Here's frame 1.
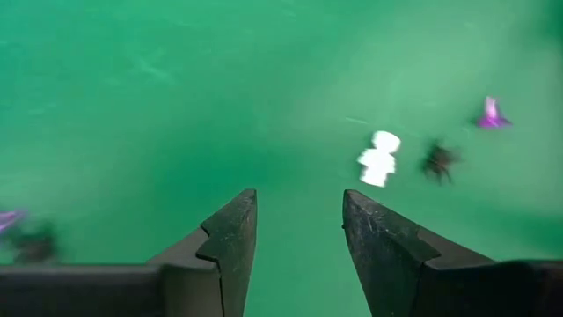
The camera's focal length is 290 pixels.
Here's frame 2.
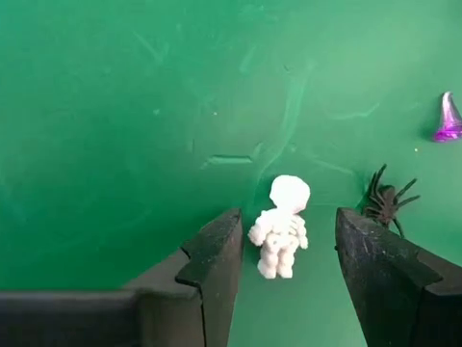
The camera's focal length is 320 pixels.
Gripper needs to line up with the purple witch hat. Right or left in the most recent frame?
Right
